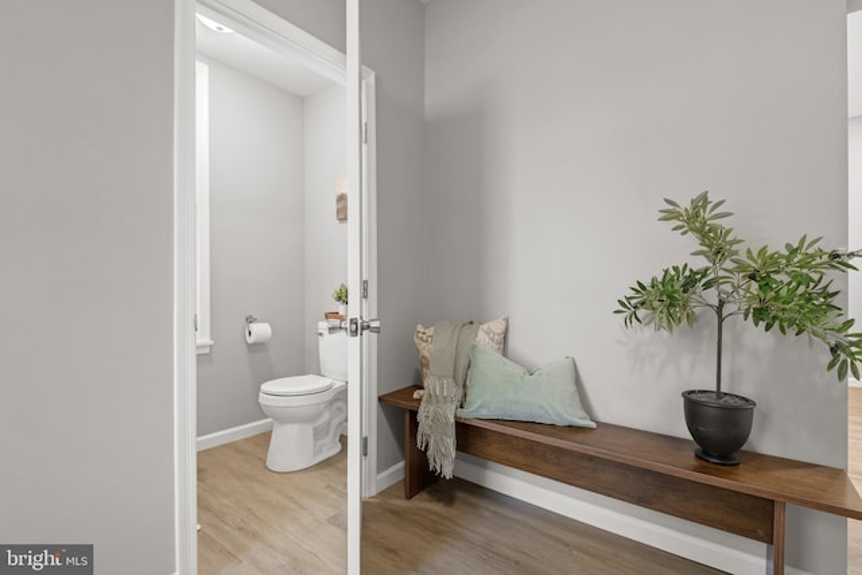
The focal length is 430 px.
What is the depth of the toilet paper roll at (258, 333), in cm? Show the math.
Edge pixels: (245, 333), (272, 333)
Physical span ≈ 18.8 cm
Span in the image = 272 − 245 = 27 px
Depth = focal length × physical span / span in the image = 430 × 18.8 / 27 = 299.4 cm
